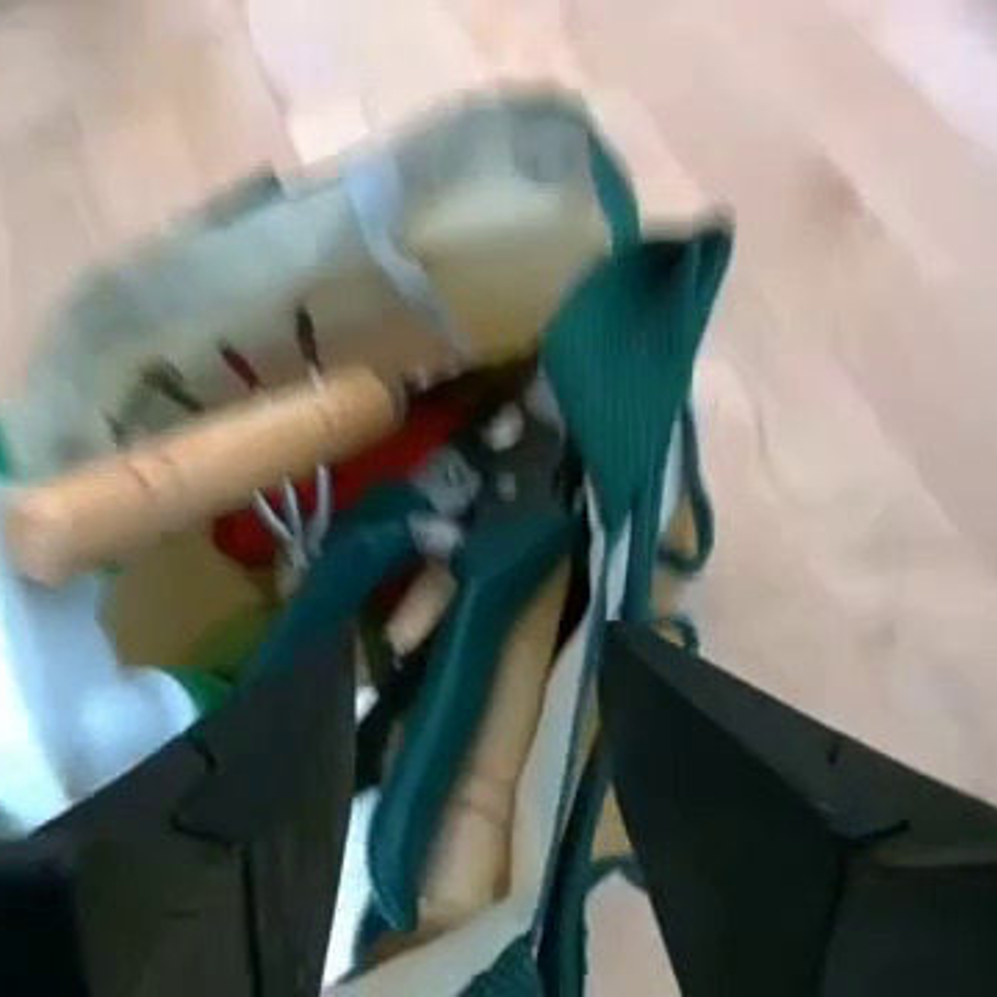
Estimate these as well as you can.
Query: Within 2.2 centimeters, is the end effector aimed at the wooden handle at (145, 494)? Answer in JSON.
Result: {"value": false}
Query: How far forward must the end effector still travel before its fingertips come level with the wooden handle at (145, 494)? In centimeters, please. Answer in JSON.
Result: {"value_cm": 4.9}
